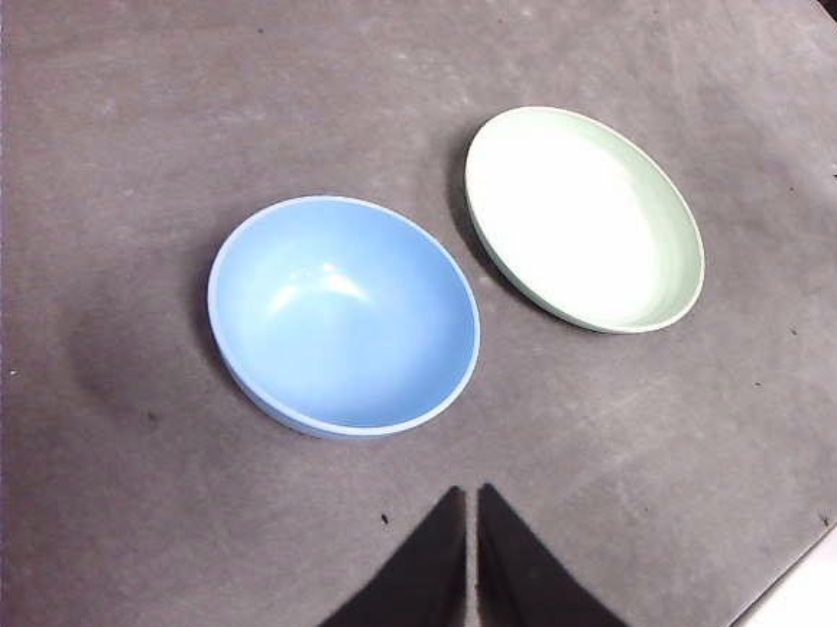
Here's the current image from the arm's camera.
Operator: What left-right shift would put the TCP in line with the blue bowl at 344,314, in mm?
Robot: 75 millimetres to the left.
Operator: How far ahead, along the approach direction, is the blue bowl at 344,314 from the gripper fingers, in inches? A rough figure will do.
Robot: ~10 inches.
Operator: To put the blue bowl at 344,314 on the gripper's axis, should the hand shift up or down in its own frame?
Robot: Down.
